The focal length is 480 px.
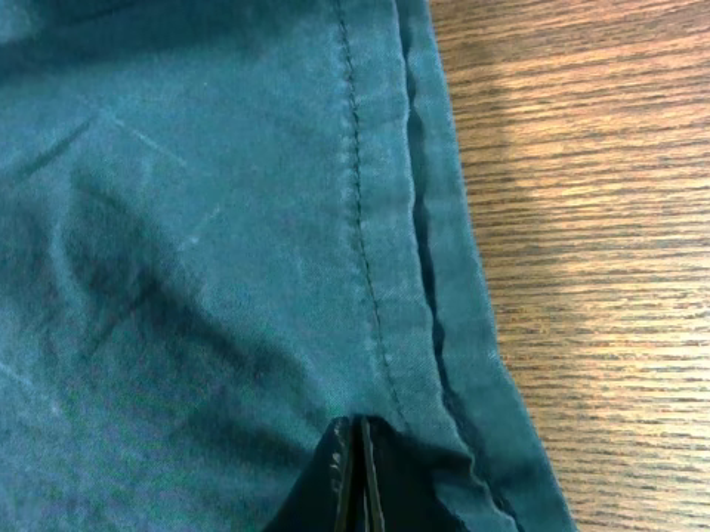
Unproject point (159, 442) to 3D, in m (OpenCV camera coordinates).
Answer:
(-0.046, 0.041, 0.113)

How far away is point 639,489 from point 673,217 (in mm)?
50

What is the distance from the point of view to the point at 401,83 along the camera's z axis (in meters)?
0.09

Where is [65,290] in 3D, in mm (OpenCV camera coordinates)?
(-71, 6, 119)

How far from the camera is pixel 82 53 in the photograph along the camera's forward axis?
0.381 ft

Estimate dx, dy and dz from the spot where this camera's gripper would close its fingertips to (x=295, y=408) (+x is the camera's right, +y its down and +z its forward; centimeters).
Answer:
(-1.5, -0.5, 0.6)

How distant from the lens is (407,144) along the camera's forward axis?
94 millimetres

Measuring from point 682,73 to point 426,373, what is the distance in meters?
0.07

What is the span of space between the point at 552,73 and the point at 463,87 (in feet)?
0.06

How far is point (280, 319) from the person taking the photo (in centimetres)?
10.2

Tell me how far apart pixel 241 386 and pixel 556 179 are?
0.255 feet

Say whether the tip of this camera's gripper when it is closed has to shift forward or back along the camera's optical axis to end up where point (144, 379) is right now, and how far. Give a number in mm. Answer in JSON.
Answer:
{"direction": "forward", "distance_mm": 19}

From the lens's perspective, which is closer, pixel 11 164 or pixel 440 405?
pixel 440 405

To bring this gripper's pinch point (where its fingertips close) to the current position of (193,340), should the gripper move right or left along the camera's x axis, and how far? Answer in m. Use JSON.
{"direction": "left", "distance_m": 0.039}

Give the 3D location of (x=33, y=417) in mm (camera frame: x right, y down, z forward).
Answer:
(-82, 39, 123)

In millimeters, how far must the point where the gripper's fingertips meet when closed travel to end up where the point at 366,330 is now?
22

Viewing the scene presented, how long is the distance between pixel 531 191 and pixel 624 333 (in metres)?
0.03

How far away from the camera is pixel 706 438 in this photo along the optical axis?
83 mm

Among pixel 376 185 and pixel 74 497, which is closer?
pixel 376 185

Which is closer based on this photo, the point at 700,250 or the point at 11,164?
the point at 700,250

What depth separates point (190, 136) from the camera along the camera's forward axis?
0.11 metres

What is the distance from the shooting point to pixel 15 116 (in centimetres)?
12.3

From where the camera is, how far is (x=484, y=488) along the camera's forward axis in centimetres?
8.9

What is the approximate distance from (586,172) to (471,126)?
2.3 centimetres

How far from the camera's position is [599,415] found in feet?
0.29
